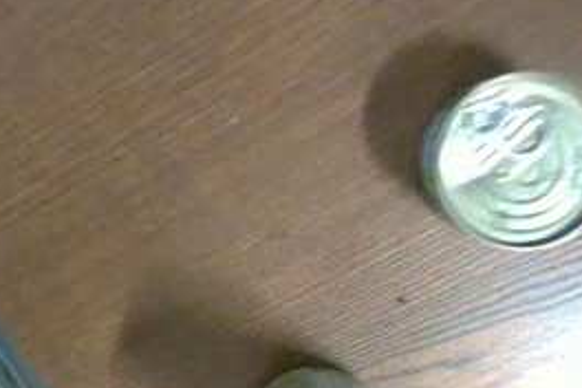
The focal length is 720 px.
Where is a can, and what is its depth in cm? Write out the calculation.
Pixel: (516, 162)
Endpoints: (462, 225), (577, 91)
Size in pixels = sqrt((577 - 462)^2 + (225 - 91)^2) = 177 px
Real size ≈ 7.3 cm
Depth = focal length * real size / size in pixels = 720 * 7.3 / 177 = 29.7 cm
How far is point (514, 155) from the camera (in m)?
0.303
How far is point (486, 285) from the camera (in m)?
0.340
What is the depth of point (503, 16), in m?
0.329
